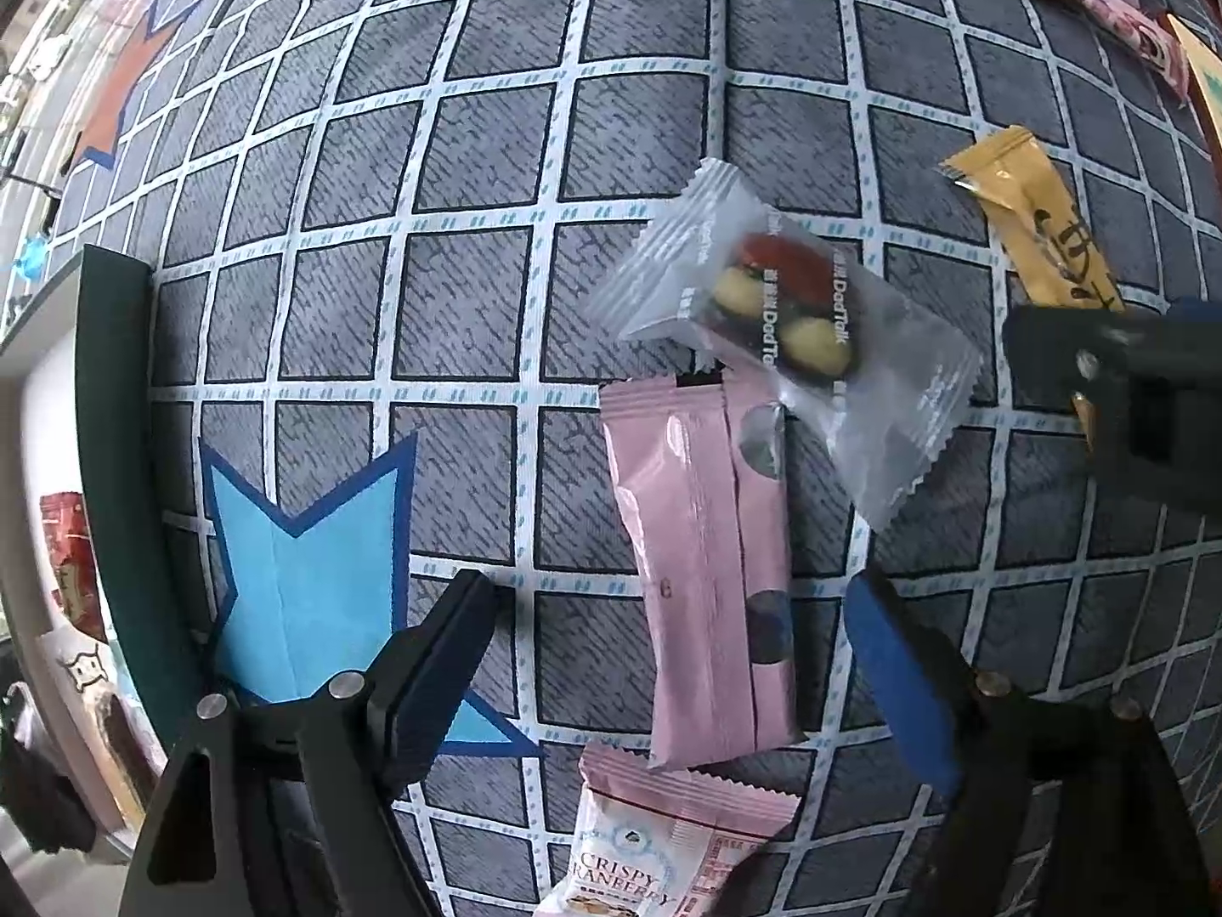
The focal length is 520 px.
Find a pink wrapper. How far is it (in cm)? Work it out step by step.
Pixel: (696, 455)
Endpoints: (640, 576), (788, 555)
Size in pixels = √((788 - 640)² + (576 - 555)²) = 149 px
Physical size ≈ 3.5 cm
Distance from the camera = focal length × physical size / size in pixels = 520 × 3.5 / 149 = 12.2 cm
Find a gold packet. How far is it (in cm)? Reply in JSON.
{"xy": [1008, 172], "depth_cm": 11.6}
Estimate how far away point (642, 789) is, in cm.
12.1
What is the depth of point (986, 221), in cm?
12.4
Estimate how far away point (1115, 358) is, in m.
0.083
